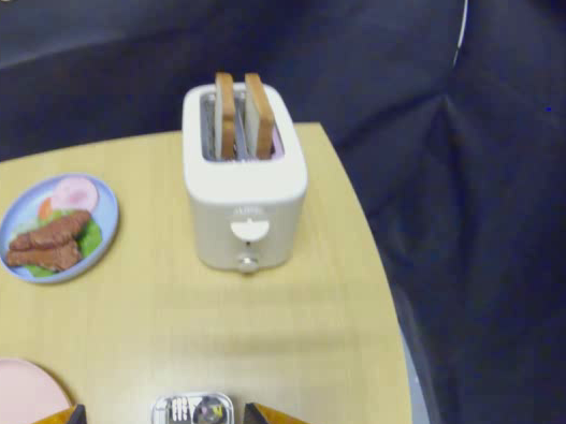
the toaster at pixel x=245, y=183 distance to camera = 31.9 cm
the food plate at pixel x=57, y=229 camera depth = 40.3 cm
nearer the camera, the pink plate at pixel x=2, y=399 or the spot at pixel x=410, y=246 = The pink plate at pixel x=2, y=399
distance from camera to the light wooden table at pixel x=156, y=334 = 37.0 cm
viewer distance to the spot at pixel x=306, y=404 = 33.9 cm
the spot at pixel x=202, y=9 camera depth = 49.9 cm
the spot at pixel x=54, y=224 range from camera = 41.0 cm
